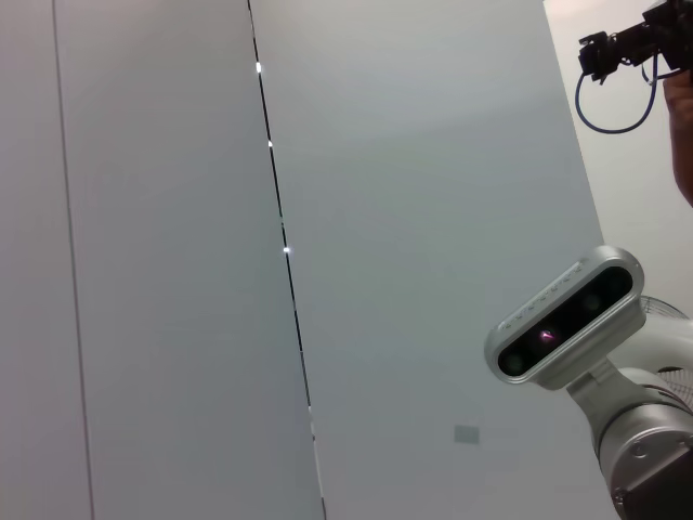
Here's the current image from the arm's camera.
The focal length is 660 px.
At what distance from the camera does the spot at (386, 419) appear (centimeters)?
85.3 cm
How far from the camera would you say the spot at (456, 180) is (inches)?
34.2 in
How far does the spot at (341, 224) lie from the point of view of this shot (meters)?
0.932 m
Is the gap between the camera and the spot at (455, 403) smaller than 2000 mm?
yes
